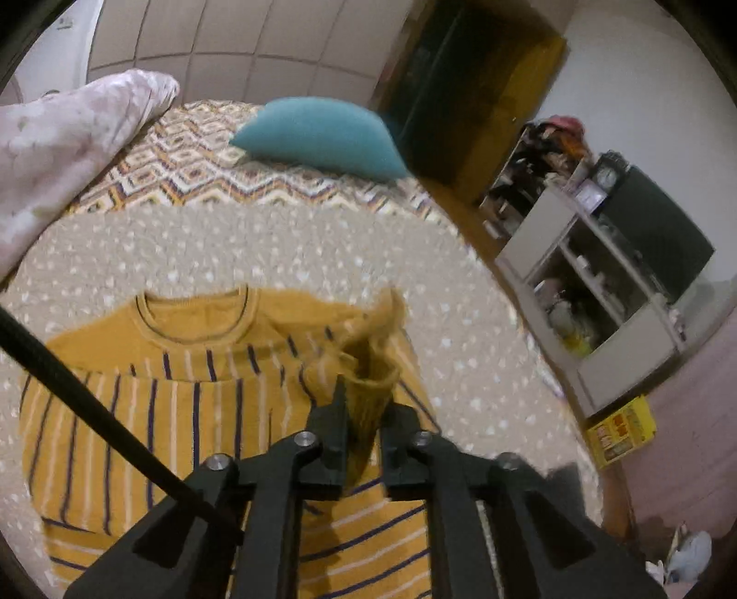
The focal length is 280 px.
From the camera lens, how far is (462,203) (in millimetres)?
2404

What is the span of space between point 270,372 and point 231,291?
0.376 ft

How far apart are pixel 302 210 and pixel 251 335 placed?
273mm

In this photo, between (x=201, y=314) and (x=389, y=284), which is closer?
(x=201, y=314)

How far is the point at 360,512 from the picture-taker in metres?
0.184

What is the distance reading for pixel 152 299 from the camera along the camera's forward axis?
0.789 feet

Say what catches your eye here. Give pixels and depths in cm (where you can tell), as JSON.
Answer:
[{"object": "yellow sweater", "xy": [184, 415], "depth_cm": 17.9}, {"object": "pink duvet", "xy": [55, 152]}, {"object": "teal pillow", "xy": [318, 138], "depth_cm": 54.1}]

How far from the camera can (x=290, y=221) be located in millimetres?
420

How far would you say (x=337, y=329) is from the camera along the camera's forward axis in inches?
11.27

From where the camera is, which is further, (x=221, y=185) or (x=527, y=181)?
(x=527, y=181)

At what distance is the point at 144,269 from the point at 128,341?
0.120 m

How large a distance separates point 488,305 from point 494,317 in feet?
0.081

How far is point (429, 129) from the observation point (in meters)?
2.697

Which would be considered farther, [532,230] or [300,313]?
[532,230]

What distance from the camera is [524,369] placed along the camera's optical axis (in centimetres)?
37.4

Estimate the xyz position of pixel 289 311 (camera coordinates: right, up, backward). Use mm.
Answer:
(-77, -1, -283)

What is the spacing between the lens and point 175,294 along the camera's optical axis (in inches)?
10.65

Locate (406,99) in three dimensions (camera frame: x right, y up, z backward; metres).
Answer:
(0.445, 2.206, -2.358)
